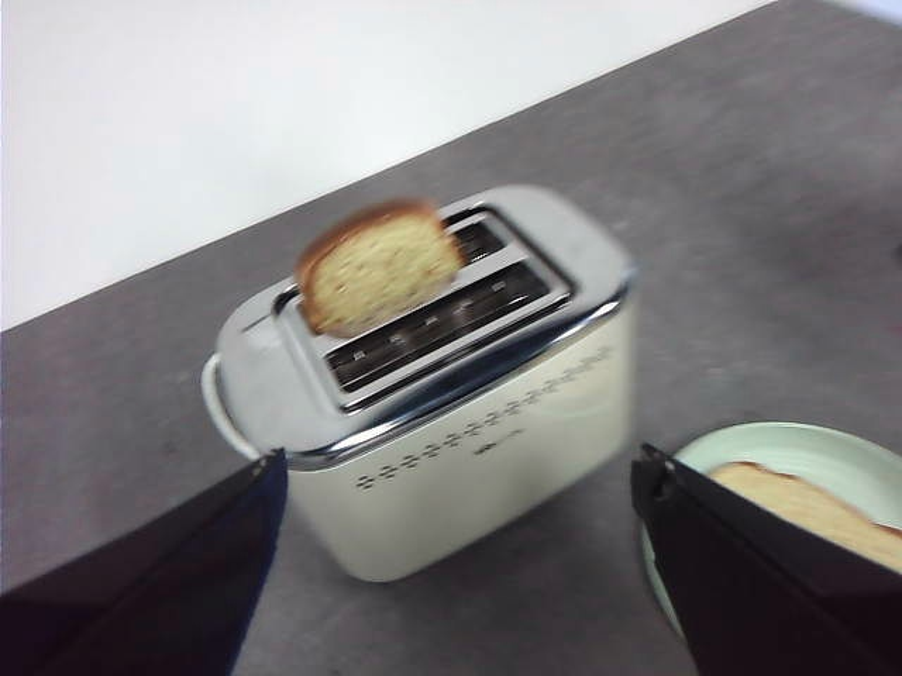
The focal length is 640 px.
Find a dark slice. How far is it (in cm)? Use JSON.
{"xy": [378, 265], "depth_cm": 39.2}
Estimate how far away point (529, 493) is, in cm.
45.1
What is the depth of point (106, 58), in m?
0.620
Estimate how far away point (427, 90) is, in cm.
79.0
